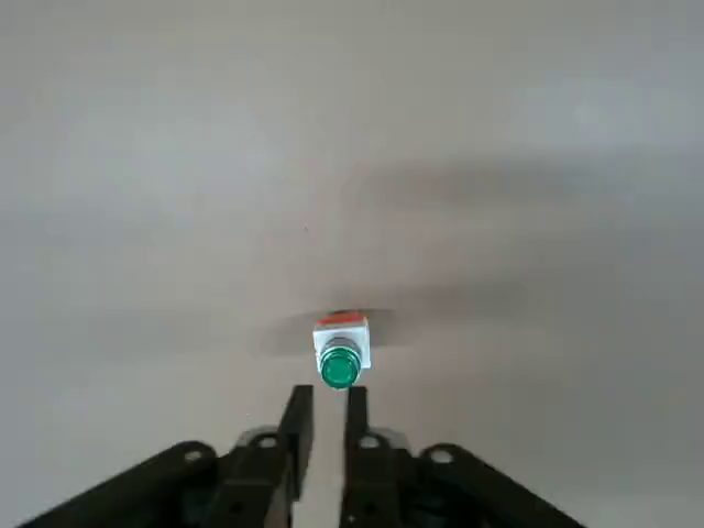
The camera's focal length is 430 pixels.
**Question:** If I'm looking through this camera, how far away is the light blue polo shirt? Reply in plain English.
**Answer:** I don't see any light blue polo shirt in this image.

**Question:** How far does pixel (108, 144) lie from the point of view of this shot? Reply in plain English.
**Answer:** Maybe 306 mm.

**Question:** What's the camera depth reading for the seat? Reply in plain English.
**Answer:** I can't see the seat here.

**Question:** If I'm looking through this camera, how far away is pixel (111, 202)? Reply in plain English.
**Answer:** About 315 mm from the camera.

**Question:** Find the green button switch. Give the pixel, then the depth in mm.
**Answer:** (341, 350), 265 mm

